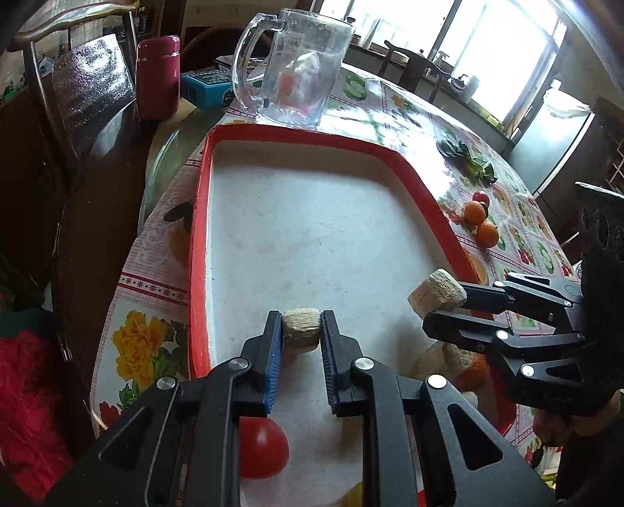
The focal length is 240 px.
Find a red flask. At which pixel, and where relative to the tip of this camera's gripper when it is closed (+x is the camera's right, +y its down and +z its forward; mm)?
[158, 76], offset (-195, -282, 87)

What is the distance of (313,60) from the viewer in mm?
183

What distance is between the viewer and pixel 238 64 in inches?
6.39

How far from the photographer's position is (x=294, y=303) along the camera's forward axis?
0.14m

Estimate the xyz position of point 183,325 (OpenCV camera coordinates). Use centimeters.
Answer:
(-6.6, 3.9, 12.0)

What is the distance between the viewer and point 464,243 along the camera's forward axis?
238mm

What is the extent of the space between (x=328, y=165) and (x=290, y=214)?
0.266 ft

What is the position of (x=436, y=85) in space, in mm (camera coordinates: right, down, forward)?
(865, -1081, 1049)

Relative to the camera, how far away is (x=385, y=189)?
0.24 meters

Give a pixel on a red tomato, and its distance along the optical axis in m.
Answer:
(261, 449), 0.073 m

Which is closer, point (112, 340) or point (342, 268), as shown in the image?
point (112, 340)

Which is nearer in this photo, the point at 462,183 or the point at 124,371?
the point at 124,371

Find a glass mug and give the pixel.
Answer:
(296,66)

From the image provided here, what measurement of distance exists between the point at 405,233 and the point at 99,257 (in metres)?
0.27

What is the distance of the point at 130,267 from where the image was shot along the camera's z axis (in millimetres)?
128

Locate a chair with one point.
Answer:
(85, 90)

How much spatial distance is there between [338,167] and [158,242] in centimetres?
17.9

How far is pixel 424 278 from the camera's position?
0.604 ft

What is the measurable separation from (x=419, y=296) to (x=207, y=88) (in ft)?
1.03

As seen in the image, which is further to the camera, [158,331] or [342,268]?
[342,268]

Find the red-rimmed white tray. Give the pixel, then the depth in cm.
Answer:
(199, 242), 12.3 cm

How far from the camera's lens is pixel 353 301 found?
15.5 centimetres
